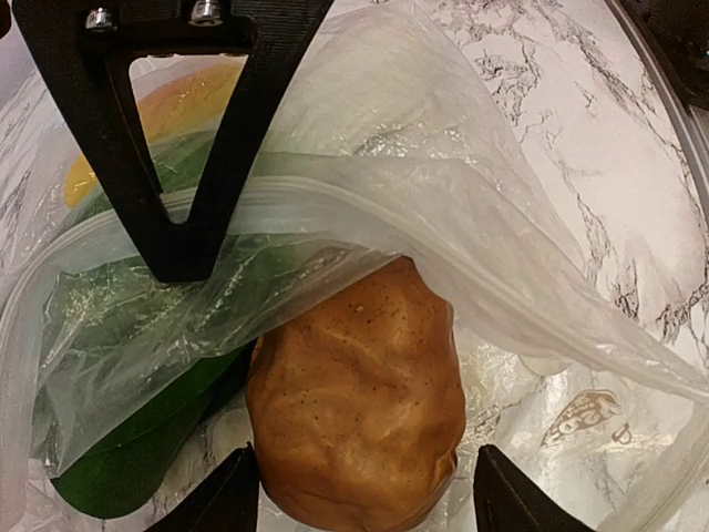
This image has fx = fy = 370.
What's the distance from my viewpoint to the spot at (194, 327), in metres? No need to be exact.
Approximately 0.09m
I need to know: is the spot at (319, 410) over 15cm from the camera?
No
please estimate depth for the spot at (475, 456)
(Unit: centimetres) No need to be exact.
Approximately 12cm
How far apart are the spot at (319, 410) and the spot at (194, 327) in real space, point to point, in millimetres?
Approximately 42mm
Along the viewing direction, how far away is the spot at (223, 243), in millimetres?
Approximately 92mm
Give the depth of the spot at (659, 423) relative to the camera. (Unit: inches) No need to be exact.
Approximately 4in
